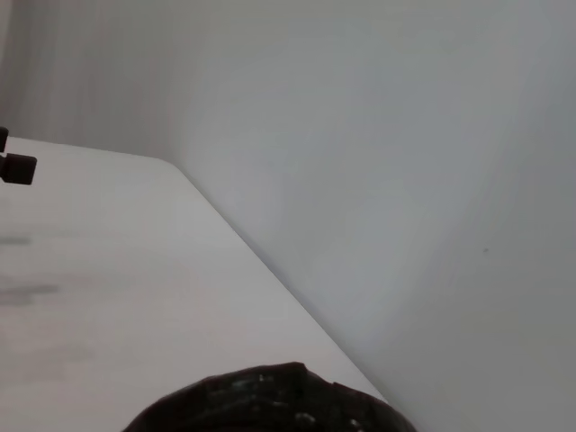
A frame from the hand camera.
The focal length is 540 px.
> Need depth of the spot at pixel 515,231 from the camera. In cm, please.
40.8 centimetres
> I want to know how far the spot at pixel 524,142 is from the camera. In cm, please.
40.5 centimetres
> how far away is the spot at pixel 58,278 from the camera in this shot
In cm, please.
45.1 centimetres
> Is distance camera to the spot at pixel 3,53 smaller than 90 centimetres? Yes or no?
No
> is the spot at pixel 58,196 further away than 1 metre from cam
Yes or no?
No
